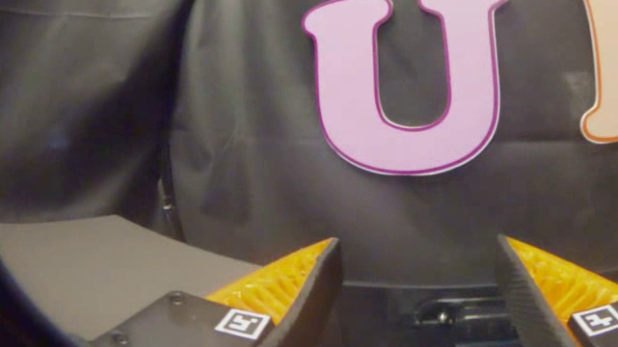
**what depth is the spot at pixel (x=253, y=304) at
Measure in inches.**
4.1 in

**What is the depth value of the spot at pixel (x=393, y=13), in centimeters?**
40.2 cm

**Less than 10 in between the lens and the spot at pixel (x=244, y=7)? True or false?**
False

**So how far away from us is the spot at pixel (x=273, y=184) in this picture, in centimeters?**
55.0 cm

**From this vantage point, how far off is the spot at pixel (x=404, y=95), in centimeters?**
41.4 cm

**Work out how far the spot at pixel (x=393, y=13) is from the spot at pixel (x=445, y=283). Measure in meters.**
0.487 m

